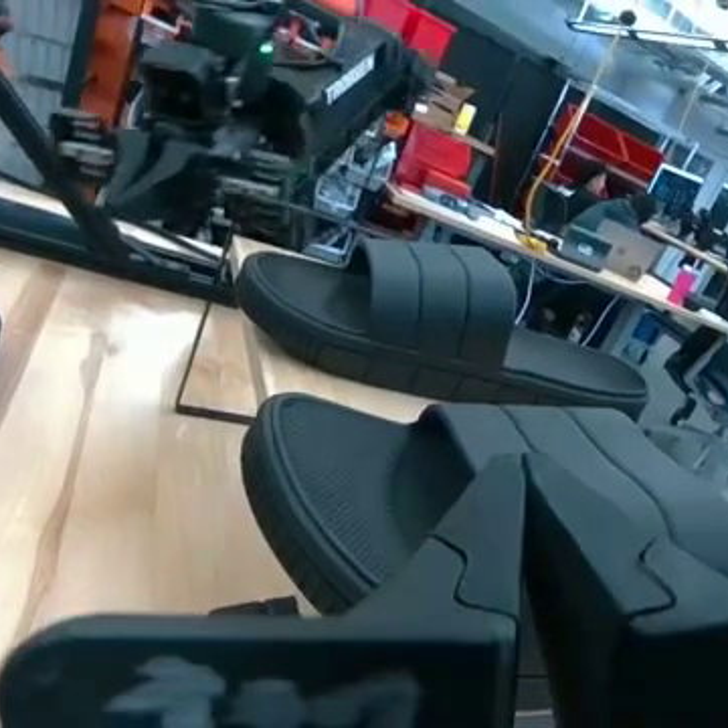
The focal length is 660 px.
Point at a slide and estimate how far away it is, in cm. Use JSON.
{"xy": [399, 320], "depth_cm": 32.5}
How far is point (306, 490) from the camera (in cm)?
18.6
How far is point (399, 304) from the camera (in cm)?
32.5
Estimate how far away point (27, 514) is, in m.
0.358
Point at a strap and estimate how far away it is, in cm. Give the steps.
Location: (439, 284)
Edges: (371, 288), (513, 311)
Size in the image = sqrt((513 - 371)^2 + (311 - 288)^2) = 144 px
Actual size: about 7.5 cm
Depth = focal length * actual size / size in the image = 660 * 7.5 / 144 = 34.4 cm
